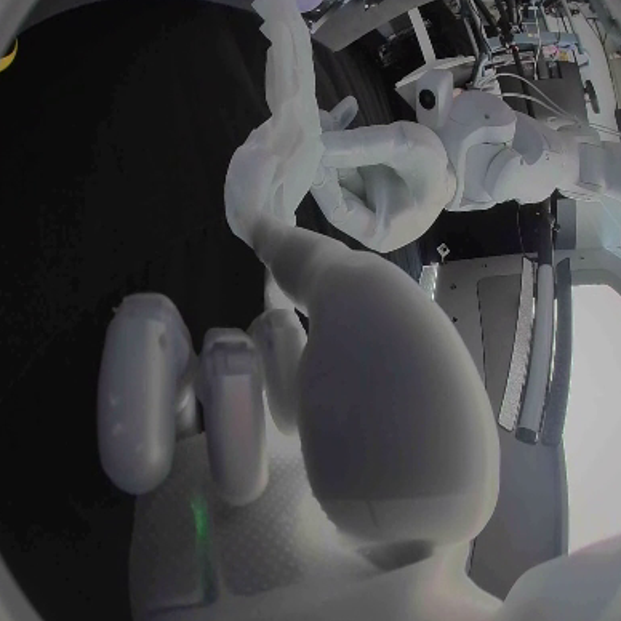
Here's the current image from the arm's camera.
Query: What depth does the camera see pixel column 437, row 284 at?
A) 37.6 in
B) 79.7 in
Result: B
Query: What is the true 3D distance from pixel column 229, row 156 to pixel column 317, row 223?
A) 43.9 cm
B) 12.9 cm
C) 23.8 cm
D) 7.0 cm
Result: A
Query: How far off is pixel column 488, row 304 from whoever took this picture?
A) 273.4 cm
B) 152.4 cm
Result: B
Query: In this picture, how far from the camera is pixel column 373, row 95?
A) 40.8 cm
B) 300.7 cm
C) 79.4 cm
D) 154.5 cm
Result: D
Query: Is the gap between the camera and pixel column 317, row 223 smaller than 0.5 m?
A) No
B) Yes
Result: A
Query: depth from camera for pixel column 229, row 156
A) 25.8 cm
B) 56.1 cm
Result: B
